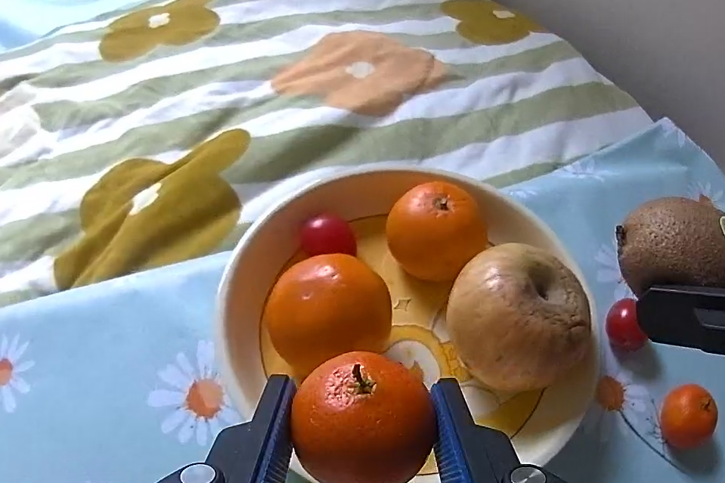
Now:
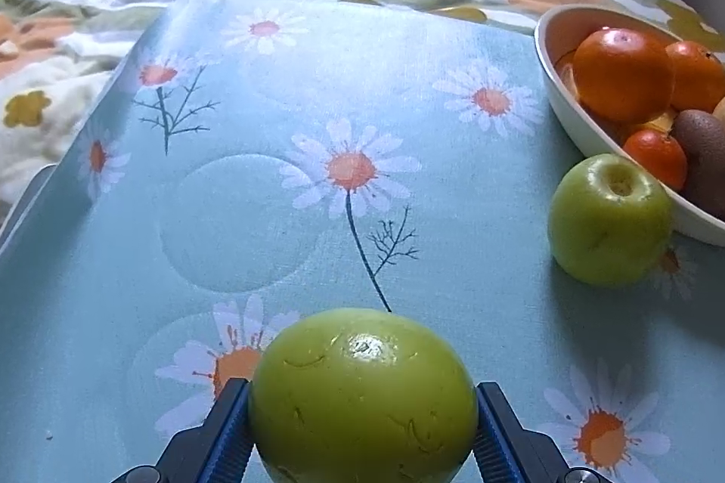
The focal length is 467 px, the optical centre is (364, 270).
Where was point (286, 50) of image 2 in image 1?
[25, 399]
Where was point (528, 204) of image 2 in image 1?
out of view
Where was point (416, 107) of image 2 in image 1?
[138, 442]
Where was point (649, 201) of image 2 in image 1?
out of view
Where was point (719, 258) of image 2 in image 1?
hidden
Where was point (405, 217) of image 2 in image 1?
out of view
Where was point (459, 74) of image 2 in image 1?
[169, 370]
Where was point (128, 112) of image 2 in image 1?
out of view
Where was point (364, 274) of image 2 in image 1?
out of view
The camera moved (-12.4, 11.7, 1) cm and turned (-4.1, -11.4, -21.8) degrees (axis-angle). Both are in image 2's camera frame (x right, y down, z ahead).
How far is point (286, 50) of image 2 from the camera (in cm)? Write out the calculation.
Same point in image 1: (25, 399)
Lens distortion: too large to triangulate
Depth ≈ 24.9 cm
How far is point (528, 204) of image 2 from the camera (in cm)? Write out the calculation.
Same point in image 1: out of view, so can't triangulate
Depth ≈ 20.5 cm
